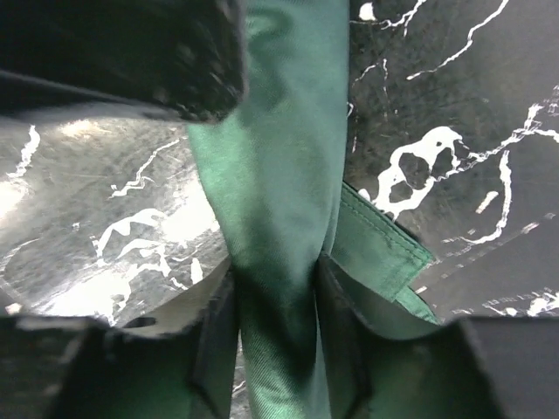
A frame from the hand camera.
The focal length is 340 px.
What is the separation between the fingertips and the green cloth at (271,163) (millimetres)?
57 millimetres in a straight line.
